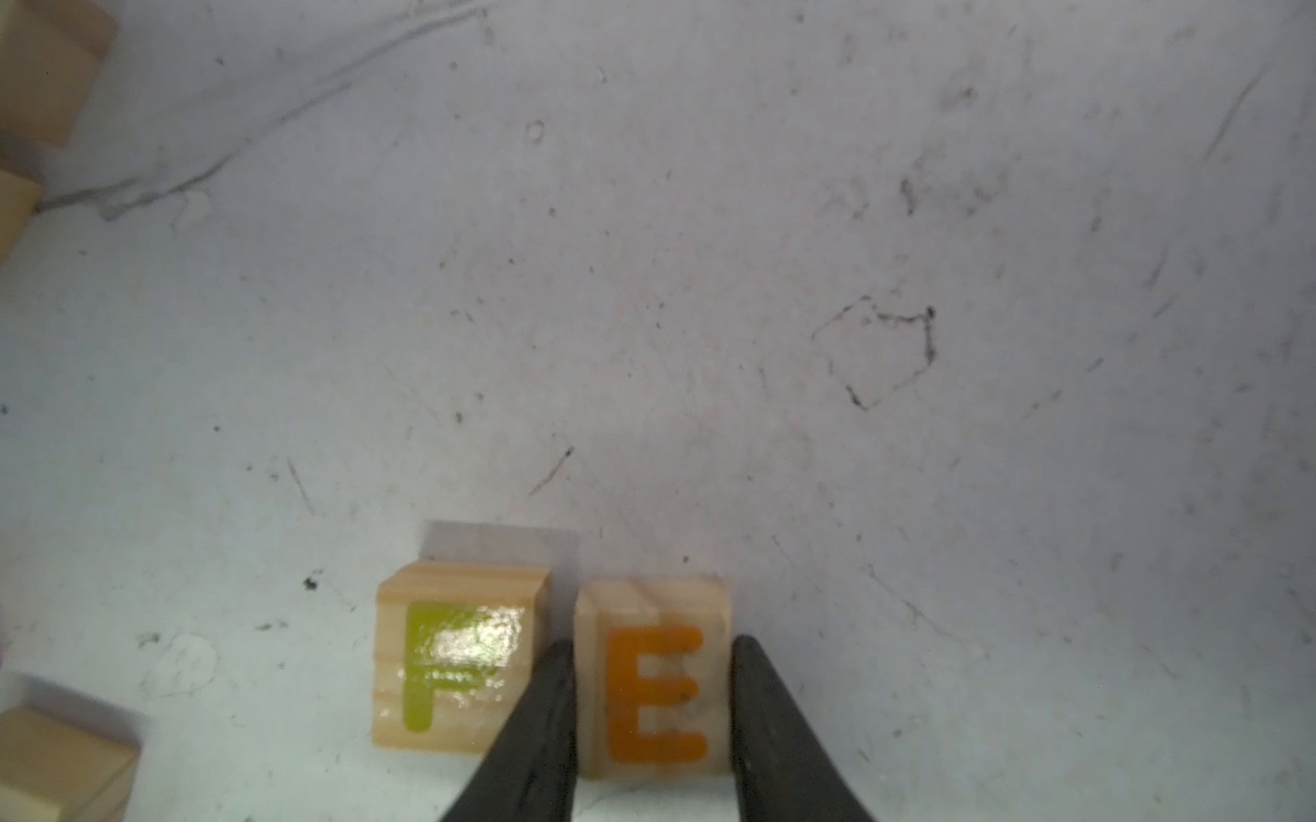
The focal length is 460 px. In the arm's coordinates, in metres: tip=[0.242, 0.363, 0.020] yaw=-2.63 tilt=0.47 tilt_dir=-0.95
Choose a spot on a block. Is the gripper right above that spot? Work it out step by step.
Block: at (651, 626)
Where the gripper would land: (653, 667)
Gap right in the picture ≈ 0.000 m
Gap up in the picture ≈ 0.013 m
Picture right, in the arm's axes = (cos(yaw), sin(yaw)) = (cos(-2.63), sin(-2.63)) = (-0.872, -0.490)
Picture up, in the arm's axes = (-sin(yaw), cos(yaw)) = (0.490, -0.872)
Move = gap right × picture right + gap up × picture up = 0.000 × (-0.872, -0.490) + 0.013 × (0.490, -0.872) = (0.006, -0.011) m
New position = tip + move = (0.242, 0.363) + (0.006, -0.011) = (0.248, 0.352) m
Distance to move = √(0.006² + (-0.011)²) = 0.013 m
Lined up (within 0.02 m)? 0.013 < 0.02, so yes
